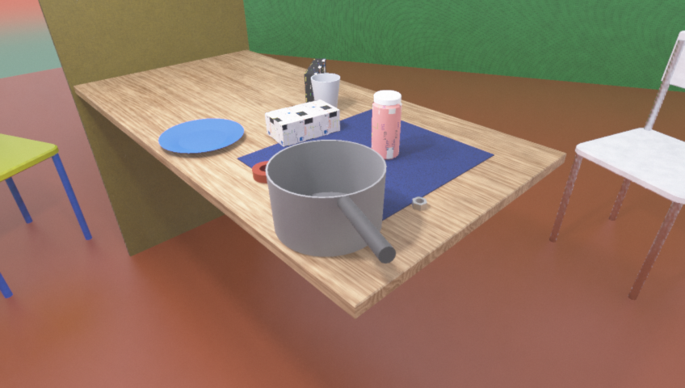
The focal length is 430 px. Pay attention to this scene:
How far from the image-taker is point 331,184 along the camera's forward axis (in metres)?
0.85

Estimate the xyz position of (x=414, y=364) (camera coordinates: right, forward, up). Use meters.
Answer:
(0.233, 1.388, -0.550)

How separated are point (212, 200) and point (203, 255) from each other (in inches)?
42.20

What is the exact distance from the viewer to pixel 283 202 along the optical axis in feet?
2.19

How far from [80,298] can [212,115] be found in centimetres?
98.8

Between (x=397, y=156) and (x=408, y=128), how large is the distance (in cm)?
16.6

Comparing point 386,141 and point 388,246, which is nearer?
point 388,246

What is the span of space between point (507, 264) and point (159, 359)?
136.1 cm

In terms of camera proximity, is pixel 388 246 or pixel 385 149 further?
pixel 385 149

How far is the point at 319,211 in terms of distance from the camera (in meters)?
0.65

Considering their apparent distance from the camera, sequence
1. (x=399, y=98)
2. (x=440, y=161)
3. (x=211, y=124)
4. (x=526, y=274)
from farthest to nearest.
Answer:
1. (x=526, y=274)
2. (x=211, y=124)
3. (x=440, y=161)
4. (x=399, y=98)

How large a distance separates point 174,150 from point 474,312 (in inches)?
46.08

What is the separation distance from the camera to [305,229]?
0.67 m

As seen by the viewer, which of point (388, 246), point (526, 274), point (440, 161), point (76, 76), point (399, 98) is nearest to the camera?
point (388, 246)

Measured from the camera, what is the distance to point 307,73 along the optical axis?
4.080 ft

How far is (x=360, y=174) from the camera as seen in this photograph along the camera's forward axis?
811 mm

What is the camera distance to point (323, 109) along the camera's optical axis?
3.566ft

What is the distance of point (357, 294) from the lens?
2.065ft

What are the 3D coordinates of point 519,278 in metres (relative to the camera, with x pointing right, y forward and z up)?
(0.706, 1.717, -0.336)

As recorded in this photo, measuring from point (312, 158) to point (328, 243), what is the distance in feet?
0.65

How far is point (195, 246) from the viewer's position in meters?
1.91

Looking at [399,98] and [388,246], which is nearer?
[388,246]

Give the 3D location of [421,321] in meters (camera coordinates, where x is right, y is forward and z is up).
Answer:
(0.281, 1.539, -0.454)
